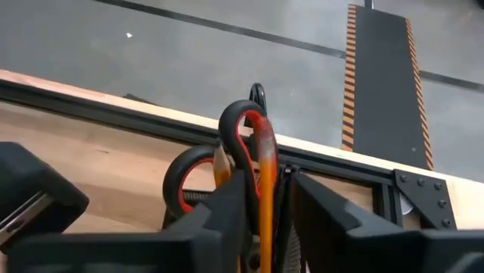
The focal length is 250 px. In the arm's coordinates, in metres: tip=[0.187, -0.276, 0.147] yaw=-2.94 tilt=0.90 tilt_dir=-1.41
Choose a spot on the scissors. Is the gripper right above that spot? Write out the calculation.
Scissors: at (226, 144)
Spot straight below the gripper: (270, 181)
Error right in the picture ≈ -0.020 m
Error up in the picture ≈ 0.015 m
Picture right, in the arm's axes = (cos(yaw), sin(yaw)) = (cos(-2.94), sin(-2.94)) = (-0.980, -0.200)
Picture up, in the arm's axes = (-sin(yaw), cos(yaw)) = (0.200, -0.980)
Move = error right * picture right + error up * picture up = -0.020 * (-0.980, -0.200) + 0.015 * (0.200, -0.980) = (0.023, -0.011) m
New position = tip + move = (0.187, -0.276) + (0.023, -0.011) = (0.210, -0.287) m
Distance to move = sqrt(0.023^2 + (-0.011)^2) = 0.025 m
Lined up (within 0.02 m)? 0.025 >= 0.02, so no
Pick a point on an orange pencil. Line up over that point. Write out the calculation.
Orange pencil: at (264, 189)
Spot straight below the gripper: (270, 181)
Error right in the picture ≈ -0.003 m
Error up in the picture ≈ -0.004 m
Picture right, in the arm's axes = (cos(yaw), sin(yaw)) = (cos(-2.94), sin(-2.94)) = (-0.980, -0.200)
Picture up, in the arm's axes = (-sin(yaw), cos(yaw)) = (0.200, -0.980)
Move = error right * picture right + error up * picture up = -0.003 * (-0.980, -0.200) + (-0.004) * (0.200, -0.980) = (0.002, 0.005) m
New position = tip + move = (0.187, -0.276) + (0.002, 0.005) = (0.189, -0.271) m
Distance to move = sqrt(0.002^2 + 0.005^2) = 0.005 m
Lined up to begin with (within 0.02 m)? 0.005 < 0.02, so yes
